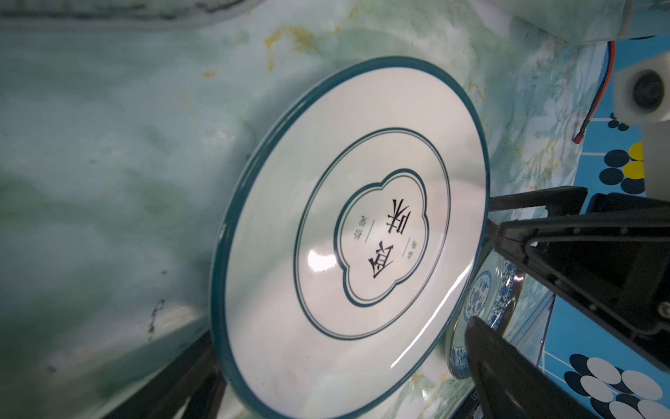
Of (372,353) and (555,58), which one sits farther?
(555,58)

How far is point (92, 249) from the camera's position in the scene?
70mm

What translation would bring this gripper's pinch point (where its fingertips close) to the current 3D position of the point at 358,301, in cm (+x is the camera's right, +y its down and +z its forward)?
(0.7, 0.6, 4.0)

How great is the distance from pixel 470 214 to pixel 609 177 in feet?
1.414

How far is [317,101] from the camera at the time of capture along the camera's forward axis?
0.287 ft

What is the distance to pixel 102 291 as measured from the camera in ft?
0.239

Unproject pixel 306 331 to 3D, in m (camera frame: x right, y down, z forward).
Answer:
(-0.019, 0.061, 0.115)

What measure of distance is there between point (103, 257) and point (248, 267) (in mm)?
42

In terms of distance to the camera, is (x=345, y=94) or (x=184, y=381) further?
(x=345, y=94)

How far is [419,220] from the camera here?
153mm

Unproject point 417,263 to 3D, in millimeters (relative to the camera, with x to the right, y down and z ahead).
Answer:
(49, 43, 161)

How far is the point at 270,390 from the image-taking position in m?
0.101

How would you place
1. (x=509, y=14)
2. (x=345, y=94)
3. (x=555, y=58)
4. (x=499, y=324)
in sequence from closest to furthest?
(x=345, y=94) → (x=509, y=14) → (x=555, y=58) → (x=499, y=324)

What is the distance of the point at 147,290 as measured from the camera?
0.080 meters

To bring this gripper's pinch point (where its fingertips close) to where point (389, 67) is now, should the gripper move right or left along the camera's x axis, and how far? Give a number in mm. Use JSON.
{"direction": "right", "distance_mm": 18}

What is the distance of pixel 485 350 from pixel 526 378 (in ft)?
0.055

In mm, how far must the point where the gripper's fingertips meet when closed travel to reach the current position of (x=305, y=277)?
28

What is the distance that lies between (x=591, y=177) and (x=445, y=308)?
0.450 metres

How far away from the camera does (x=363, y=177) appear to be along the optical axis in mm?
117

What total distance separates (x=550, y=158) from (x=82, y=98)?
42.2cm

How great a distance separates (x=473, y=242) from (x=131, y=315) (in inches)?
8.01

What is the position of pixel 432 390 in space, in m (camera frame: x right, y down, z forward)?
(0.090, 0.189, 0.244)

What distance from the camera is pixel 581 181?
0.431 meters

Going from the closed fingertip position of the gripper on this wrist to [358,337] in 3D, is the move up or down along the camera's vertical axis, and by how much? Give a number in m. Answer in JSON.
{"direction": "down", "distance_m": 0.028}

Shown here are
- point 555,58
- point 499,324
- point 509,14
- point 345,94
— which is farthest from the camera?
point 499,324

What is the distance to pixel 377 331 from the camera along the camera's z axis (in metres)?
0.150

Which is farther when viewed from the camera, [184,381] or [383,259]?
[383,259]
